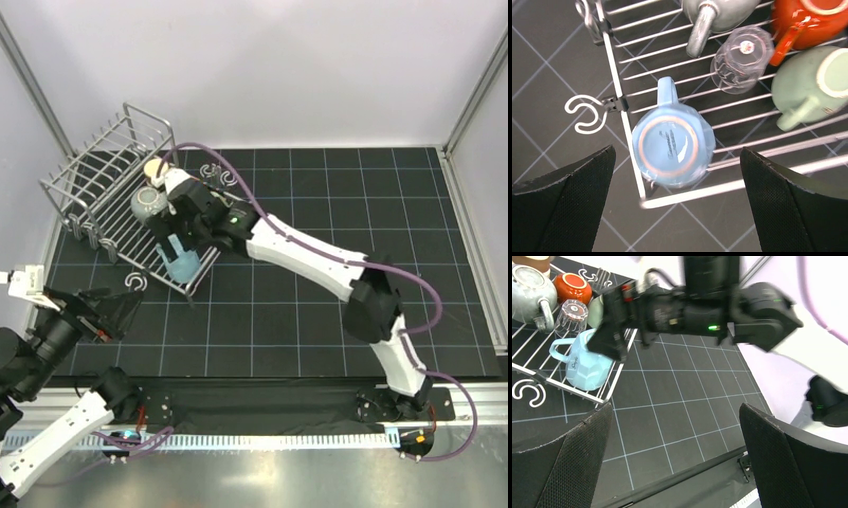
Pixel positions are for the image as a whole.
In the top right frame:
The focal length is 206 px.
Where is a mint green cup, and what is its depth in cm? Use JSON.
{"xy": [811, 83], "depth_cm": 20.8}
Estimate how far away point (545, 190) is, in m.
0.072
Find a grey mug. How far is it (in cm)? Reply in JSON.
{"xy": [714, 16], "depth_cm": 20.2}
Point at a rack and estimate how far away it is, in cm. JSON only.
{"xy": [612, 60], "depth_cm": 25.5}
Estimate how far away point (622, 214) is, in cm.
32.3
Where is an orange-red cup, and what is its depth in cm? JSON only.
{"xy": [806, 21], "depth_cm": 21.1}
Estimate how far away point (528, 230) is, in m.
0.066
